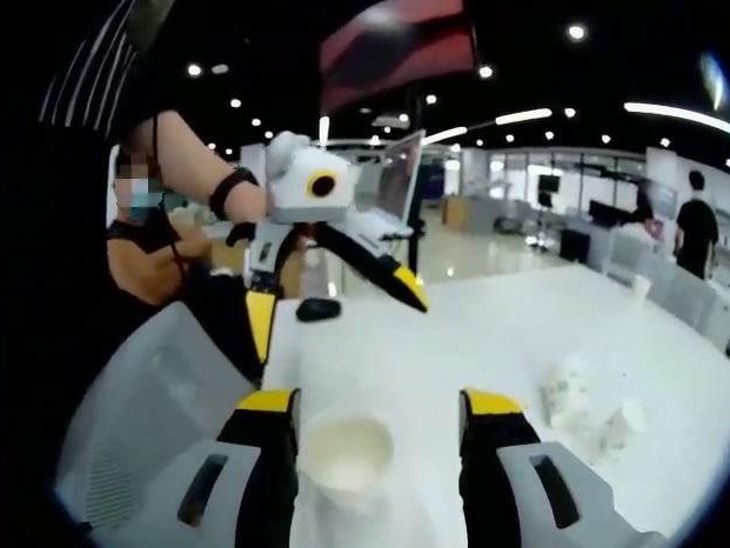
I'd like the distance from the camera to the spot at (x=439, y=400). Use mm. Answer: I'd estimate 296 mm.
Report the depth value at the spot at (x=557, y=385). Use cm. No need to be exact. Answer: About 23 cm.
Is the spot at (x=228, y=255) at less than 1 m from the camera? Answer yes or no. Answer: no
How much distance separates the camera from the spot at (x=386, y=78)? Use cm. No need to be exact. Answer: Around 50 cm.
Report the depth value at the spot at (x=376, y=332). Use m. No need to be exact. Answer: It's 0.46 m away.
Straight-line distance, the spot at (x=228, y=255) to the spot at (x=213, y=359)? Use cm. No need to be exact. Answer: Straight line: 184 cm.
